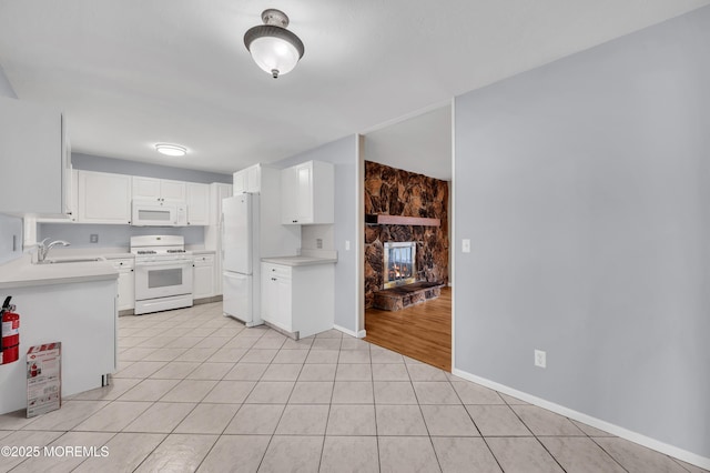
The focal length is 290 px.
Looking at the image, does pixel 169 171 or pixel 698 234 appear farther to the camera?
pixel 169 171

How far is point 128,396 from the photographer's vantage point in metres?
2.19

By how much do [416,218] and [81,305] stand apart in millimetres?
4936

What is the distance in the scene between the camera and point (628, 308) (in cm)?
176

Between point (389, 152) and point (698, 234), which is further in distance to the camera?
point (389, 152)

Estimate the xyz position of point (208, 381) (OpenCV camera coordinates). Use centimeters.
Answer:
(-122, 120, 244)

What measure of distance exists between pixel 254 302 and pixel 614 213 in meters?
3.69

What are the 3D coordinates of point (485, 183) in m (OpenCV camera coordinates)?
(1.06, -0.43, 2.39)

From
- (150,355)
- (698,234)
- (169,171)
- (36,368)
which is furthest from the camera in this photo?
(169,171)

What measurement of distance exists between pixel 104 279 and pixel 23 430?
98 centimetres

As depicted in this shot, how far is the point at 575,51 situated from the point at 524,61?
290 mm

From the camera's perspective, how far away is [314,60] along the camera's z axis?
6.69 ft

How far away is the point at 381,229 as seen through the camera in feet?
16.9

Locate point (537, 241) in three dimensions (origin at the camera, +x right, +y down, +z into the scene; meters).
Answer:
(1.31, 0.04, 2.11)

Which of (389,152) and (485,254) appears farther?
(389,152)

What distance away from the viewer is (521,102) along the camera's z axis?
219 centimetres

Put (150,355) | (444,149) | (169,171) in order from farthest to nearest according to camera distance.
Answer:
1. (169,171)
2. (444,149)
3. (150,355)

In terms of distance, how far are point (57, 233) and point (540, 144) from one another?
5991 mm

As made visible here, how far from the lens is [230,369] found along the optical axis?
2.65 metres

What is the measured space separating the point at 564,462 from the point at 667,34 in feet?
7.97

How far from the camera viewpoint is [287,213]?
402 cm

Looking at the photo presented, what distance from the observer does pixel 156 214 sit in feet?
15.4

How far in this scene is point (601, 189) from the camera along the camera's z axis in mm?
1850
